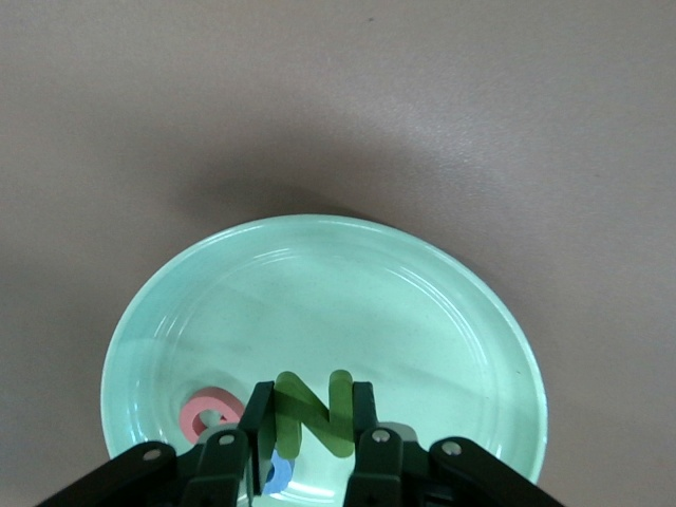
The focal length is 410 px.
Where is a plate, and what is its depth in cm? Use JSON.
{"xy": [311, 296], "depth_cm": 18.8}
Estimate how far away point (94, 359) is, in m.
0.21
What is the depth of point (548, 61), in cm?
16.2
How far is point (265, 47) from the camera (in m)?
0.17
